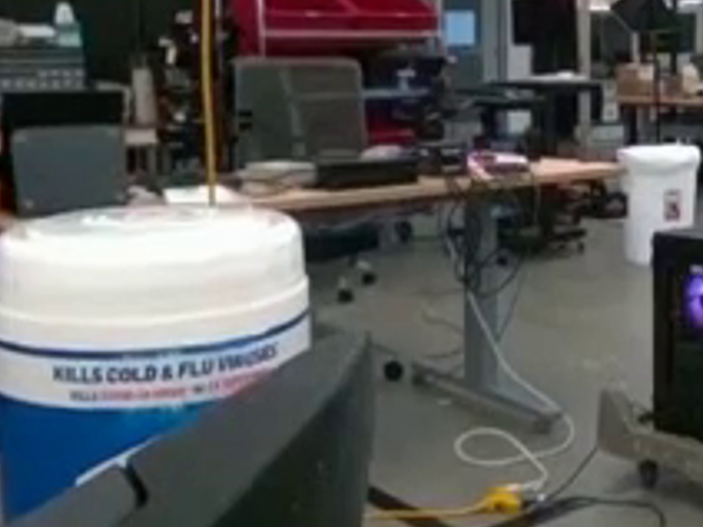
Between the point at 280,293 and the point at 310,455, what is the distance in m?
0.320

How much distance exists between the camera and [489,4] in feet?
16.825

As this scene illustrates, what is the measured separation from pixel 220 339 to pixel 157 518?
0.316 m

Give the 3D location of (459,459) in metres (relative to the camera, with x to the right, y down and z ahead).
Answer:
(0.264, 0.461, 2.571)

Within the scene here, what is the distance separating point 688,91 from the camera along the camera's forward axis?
470.6 centimetres

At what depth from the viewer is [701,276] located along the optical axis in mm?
2029

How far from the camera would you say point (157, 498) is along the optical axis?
0.073 m

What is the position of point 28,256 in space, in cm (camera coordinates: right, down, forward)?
(-10.7, -0.3, 38.5)

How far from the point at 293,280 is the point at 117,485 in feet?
1.113

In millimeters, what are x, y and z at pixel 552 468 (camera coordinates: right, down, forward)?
(470, 474, 2480)

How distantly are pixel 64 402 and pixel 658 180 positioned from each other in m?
2.977

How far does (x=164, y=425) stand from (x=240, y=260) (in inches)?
2.43

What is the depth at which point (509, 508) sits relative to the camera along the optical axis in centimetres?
218.8

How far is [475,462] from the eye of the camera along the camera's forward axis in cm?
254.0

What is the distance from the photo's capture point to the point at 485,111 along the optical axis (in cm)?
378.1

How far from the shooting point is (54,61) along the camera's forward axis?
12.880ft

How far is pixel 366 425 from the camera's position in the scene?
104 mm
